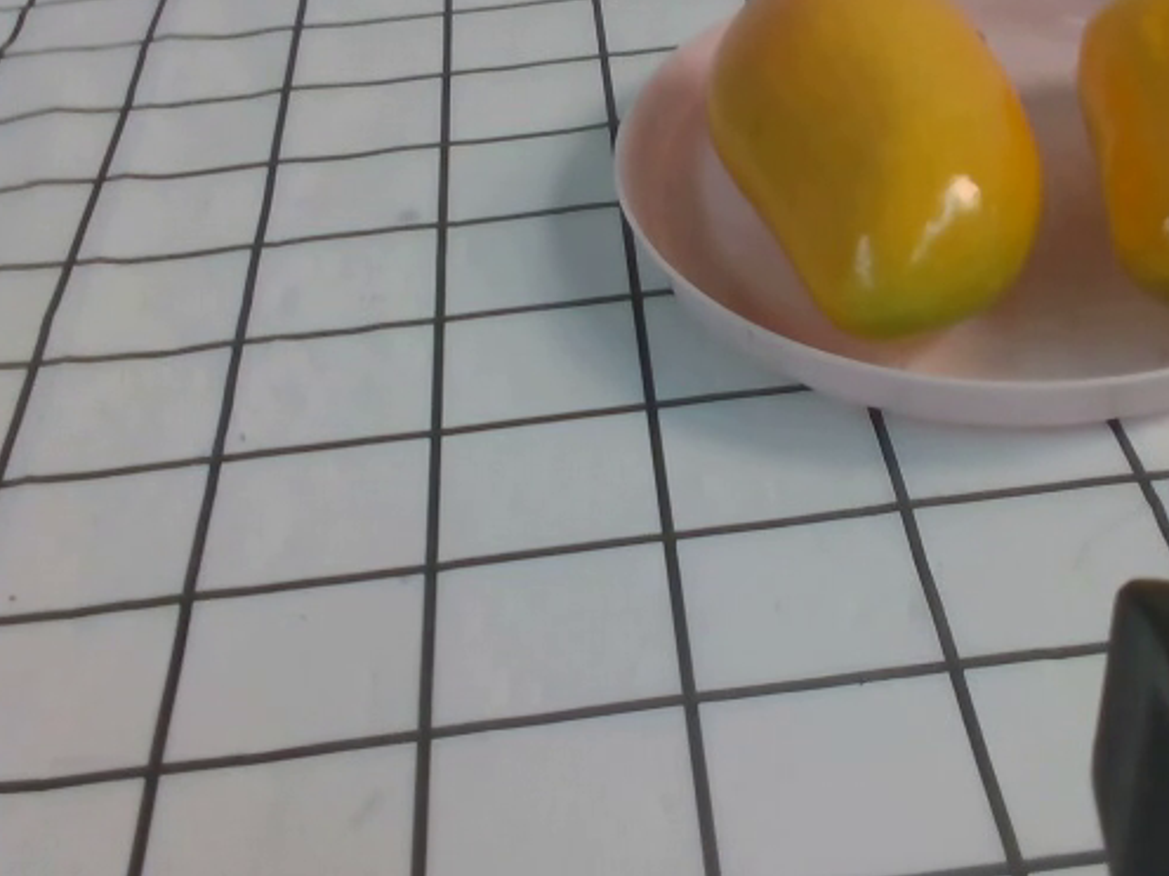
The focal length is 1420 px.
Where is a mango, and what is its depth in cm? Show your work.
Position in the image: (866, 121)
Edge pixels: (764, 217), (995, 63)
Size in pixels = sqrt((995 - 764)**2 + (217 - 63)**2) = 278 px
True size ~ 6.0 cm
Depth = focal length * true size / size in pixels = 1420 * 6.0 / 278 = 30.6 cm
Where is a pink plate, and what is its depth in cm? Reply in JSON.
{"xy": [1075, 344], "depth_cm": 31.0}
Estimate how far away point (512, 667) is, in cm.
26.4
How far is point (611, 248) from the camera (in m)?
0.36
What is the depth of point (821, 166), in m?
0.30
